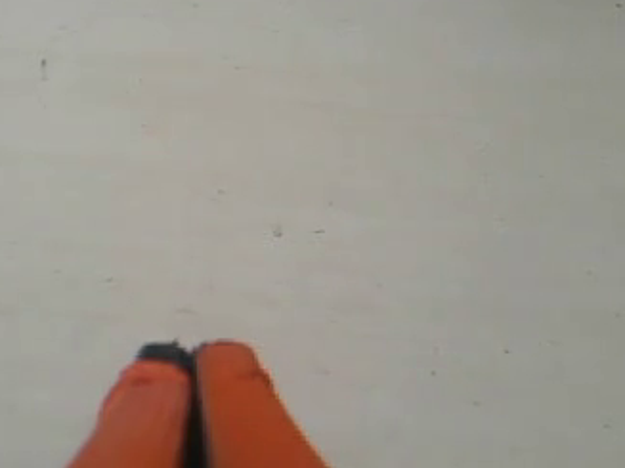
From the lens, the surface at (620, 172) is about 49.1 centimetres away.
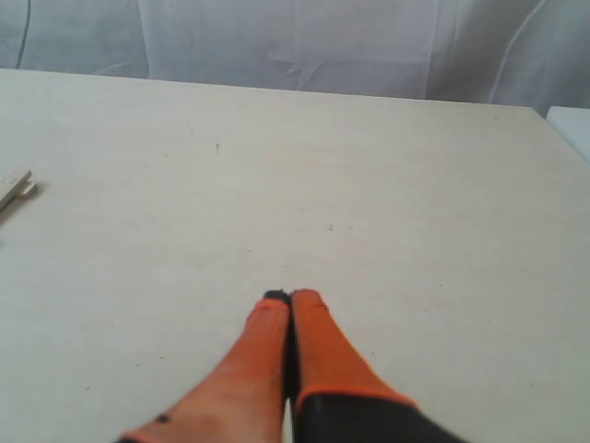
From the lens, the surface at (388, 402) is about 7.0 centimetres away.
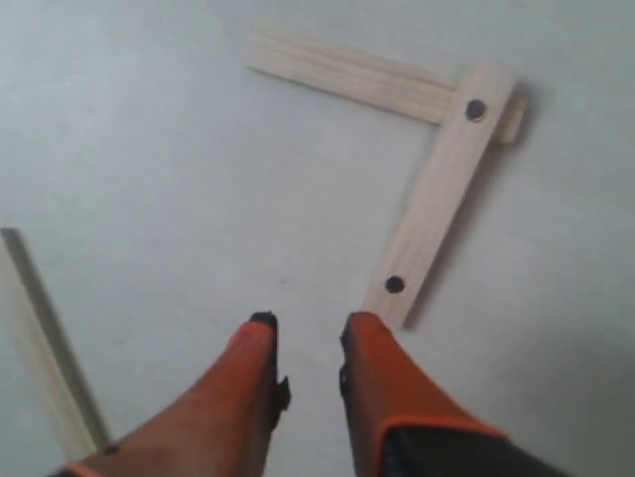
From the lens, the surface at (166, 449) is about 6.3 centimetres away.
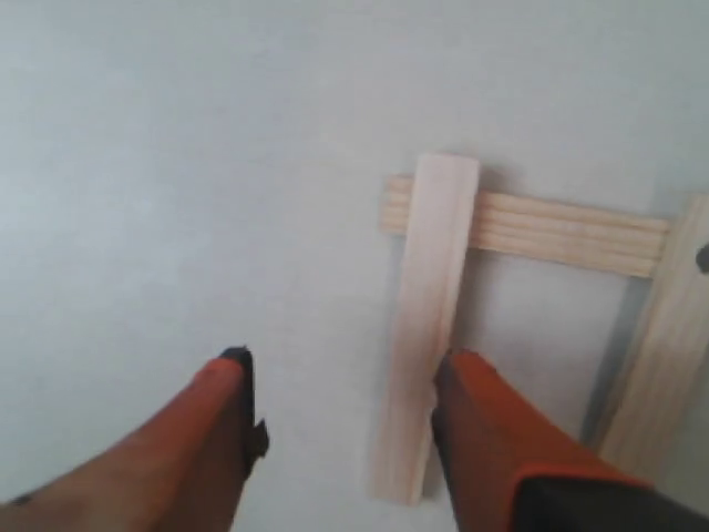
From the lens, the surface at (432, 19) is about 16.3 centimetres away.
